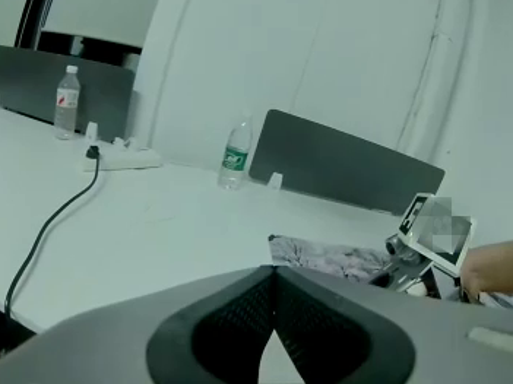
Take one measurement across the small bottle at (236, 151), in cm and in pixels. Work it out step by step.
Real size ≈ 20.6 cm
Edges: (228, 187), (246, 115)
Size in pixels = √((246 − 228)² + (187 − 115)²) = 74 px
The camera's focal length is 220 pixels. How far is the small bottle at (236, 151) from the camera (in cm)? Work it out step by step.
Distance = focal length × real size ÷ size in pixels = 220 × 20.6 ÷ 74 = 61.2 cm
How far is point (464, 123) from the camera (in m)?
0.815
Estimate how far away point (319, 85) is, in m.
0.781
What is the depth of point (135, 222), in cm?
34.6
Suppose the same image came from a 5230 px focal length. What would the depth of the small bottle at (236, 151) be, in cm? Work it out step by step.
Distance = focal length × real size ÷ size in pixels = 5230 × 20.6 ÷ 74 = 1455.9 cm
